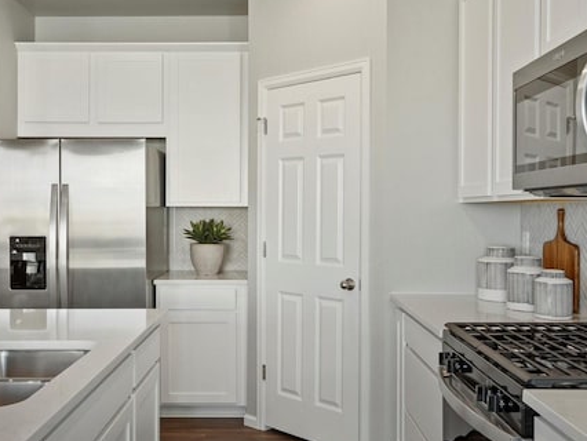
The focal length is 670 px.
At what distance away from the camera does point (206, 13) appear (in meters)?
4.79

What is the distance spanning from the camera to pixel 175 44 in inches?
172

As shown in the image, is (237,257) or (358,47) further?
(237,257)

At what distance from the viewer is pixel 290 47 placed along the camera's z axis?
3.84m

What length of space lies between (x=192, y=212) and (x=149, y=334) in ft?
7.79

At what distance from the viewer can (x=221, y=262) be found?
14.9ft

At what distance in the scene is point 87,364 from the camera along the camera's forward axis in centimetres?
186

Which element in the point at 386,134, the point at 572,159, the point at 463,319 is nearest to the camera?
the point at 572,159

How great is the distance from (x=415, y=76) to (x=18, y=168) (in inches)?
95.1

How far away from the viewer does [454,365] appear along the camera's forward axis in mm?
2161

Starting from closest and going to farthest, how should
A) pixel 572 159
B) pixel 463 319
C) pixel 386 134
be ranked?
pixel 572 159 → pixel 463 319 → pixel 386 134

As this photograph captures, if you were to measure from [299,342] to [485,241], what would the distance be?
1170mm

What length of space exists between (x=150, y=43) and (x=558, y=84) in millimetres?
3079

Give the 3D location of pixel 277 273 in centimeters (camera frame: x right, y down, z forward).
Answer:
(-9, 31, 393)

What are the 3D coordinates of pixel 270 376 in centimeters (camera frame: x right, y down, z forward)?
(-14, 92, 396)

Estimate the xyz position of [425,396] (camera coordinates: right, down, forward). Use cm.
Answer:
(53, 72, 277)

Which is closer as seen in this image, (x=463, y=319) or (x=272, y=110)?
(x=463, y=319)

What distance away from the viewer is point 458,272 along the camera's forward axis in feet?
11.1

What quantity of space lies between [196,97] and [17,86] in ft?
3.96

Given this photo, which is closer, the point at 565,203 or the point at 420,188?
the point at 565,203

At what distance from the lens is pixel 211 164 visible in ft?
14.5

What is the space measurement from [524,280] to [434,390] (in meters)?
0.58

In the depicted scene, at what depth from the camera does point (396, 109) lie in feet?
11.0
